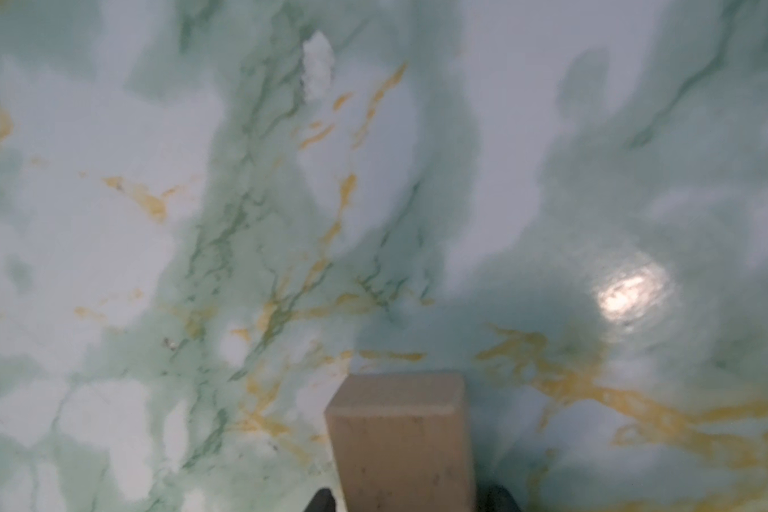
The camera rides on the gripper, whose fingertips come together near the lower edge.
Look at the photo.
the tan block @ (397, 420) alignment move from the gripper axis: Left by 1 mm / up by 34 mm
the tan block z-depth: 74 mm
